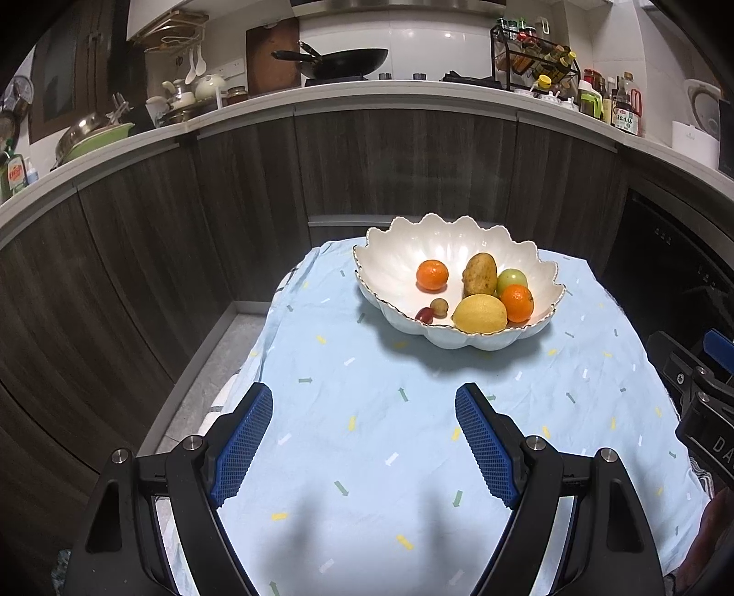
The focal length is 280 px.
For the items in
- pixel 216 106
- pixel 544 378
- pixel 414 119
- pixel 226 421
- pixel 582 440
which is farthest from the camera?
pixel 216 106

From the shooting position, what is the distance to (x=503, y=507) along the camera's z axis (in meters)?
0.168

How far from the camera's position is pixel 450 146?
2.001 feet

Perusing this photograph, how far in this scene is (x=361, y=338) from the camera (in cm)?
33.1

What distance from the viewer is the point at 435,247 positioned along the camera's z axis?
1.474ft

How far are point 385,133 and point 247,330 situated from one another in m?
0.868

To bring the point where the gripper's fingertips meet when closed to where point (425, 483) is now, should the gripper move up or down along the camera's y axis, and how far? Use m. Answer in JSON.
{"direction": "down", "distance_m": 0.106}

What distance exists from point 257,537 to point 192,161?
3.212ft

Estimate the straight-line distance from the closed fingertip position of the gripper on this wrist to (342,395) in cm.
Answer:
15.0

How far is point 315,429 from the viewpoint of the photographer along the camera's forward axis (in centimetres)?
24.0

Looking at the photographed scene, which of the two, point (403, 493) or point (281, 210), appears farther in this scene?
point (281, 210)

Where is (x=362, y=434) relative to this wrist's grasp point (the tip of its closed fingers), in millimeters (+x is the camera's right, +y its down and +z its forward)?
(-2, 75, 106)

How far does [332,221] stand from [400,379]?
62.7 centimetres

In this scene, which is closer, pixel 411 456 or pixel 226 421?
pixel 226 421

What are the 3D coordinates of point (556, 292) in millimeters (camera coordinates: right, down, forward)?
(241, -25, 293)

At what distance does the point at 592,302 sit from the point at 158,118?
1.715 m

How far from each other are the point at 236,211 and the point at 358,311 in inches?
27.02

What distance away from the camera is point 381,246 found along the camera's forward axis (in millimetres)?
415

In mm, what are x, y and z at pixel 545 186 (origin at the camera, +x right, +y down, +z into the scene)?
(507, -354, 613)

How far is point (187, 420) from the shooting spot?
0.741m

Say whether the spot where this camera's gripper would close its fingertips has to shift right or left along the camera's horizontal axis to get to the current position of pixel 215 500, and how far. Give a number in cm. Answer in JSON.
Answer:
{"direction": "left", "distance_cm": 4.0}

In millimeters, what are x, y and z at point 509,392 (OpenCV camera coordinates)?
(153, 85, 261)

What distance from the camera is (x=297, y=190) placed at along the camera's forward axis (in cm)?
74.8

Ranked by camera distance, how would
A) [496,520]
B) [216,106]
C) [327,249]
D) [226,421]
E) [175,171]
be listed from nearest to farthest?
[226,421]
[496,520]
[327,249]
[175,171]
[216,106]

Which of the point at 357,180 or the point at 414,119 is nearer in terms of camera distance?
the point at 414,119

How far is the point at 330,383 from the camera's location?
283mm

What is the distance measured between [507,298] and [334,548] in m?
0.316
